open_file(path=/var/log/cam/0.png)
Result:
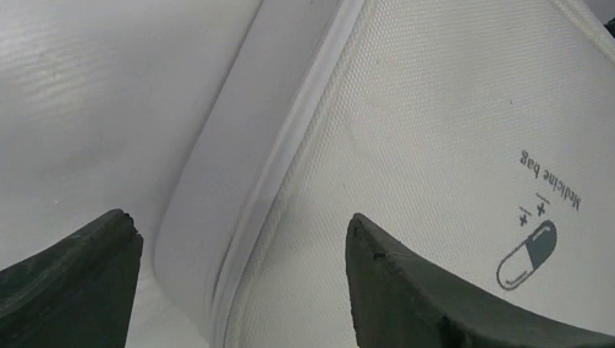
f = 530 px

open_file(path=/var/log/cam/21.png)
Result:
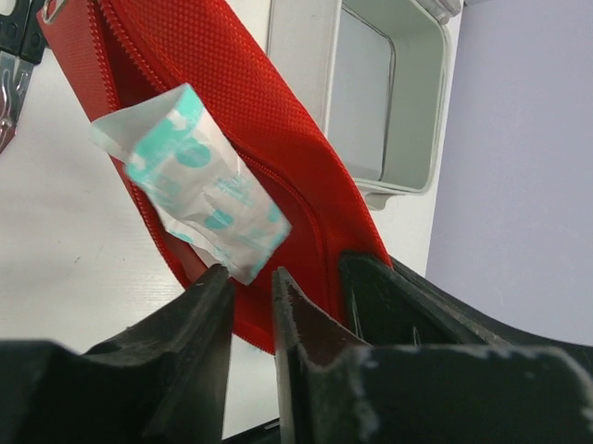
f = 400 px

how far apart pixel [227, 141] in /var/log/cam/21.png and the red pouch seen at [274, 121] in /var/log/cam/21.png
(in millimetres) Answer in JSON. {"answer_mm": 15}
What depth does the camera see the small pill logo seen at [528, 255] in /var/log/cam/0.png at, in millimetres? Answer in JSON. {"answer_mm": 248}
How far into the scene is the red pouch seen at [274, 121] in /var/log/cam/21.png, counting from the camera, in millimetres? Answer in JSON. {"answer_mm": 116}
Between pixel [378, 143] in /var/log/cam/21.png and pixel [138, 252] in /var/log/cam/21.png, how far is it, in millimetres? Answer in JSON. {"answer_mm": 381}
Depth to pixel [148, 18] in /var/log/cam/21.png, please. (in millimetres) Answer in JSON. {"answer_mm": 94}
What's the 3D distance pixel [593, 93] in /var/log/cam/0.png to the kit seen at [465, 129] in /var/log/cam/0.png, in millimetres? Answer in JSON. {"answer_mm": 85}
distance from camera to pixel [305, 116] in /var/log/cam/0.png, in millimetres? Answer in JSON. {"answer_mm": 183}
